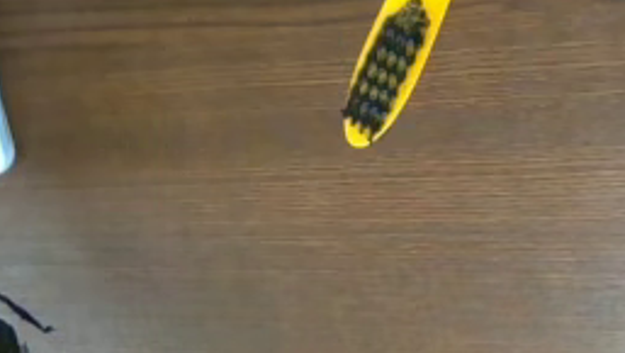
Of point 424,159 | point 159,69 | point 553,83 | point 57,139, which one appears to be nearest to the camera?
point 553,83

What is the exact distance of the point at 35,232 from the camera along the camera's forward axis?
16.94 inches

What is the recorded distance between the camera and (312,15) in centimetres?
35.8

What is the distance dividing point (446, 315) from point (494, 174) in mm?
72

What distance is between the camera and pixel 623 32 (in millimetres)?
319

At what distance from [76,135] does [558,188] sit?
0.236m

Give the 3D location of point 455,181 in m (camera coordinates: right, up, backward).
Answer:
(0.066, -0.002, -0.357)

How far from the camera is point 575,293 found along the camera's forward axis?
353 millimetres

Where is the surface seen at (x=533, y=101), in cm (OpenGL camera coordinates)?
(9.7, 3.3, -33.7)

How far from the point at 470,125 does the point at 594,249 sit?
0.078 meters

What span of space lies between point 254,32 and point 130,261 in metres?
0.135

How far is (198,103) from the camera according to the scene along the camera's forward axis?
0.386 meters

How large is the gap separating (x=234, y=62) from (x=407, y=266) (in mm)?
125

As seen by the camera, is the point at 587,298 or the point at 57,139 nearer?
the point at 587,298

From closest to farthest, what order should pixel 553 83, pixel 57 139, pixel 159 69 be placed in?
pixel 553 83 < pixel 159 69 < pixel 57 139

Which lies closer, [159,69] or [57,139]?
[159,69]

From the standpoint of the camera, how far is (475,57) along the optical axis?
341mm

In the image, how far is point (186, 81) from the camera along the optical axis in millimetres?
385

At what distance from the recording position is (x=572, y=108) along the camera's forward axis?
33.3 centimetres

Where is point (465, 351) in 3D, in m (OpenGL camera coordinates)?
(0.073, -0.081, -0.375)

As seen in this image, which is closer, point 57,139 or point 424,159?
point 424,159

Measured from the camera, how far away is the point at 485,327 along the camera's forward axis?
1.213ft

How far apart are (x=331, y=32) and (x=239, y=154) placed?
0.245 feet
